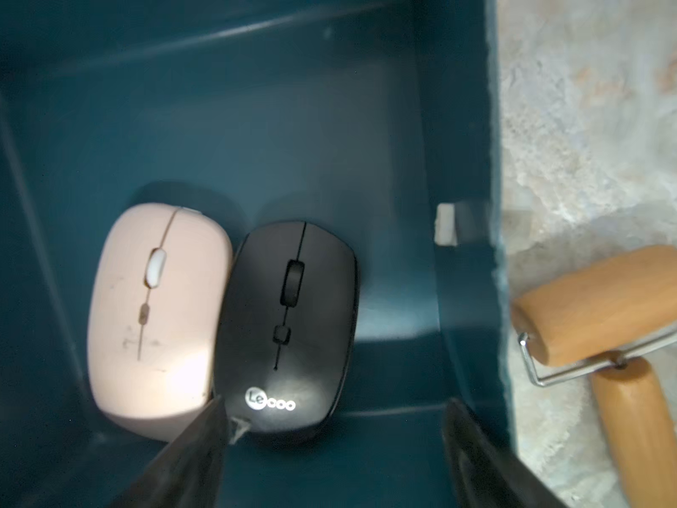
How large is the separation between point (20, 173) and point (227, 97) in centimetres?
10.8

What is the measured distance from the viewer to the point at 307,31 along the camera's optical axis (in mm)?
121

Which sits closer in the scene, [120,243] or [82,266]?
[120,243]

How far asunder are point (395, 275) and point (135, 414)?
5.21 inches

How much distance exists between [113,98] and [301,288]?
11.9 cm

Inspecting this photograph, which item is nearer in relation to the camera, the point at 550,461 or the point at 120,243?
the point at 120,243

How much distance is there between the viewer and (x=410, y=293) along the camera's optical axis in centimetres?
13.8

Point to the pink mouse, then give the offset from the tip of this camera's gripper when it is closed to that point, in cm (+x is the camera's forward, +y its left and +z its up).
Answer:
(152, 316), offset (2.7, 8.1, 2.6)

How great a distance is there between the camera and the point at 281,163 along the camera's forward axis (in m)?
0.133

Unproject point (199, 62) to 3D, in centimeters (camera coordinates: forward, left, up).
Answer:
(12.7, 6.1, 7.9)

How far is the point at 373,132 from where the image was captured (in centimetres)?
12.7

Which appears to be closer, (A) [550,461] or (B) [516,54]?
(B) [516,54]

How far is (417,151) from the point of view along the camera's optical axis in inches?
4.99

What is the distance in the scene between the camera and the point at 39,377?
140 millimetres

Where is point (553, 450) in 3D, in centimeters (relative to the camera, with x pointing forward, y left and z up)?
(14.5, -11.2, -9.5)

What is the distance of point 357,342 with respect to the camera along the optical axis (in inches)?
5.68

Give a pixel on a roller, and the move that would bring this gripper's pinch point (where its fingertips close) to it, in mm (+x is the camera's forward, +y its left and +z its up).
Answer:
(613, 304), offset (9, -101, 33)

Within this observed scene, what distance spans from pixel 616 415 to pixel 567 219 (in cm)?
8.2

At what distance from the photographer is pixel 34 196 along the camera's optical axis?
141 millimetres

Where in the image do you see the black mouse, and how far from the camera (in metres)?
[287, 325], 0.119 metres
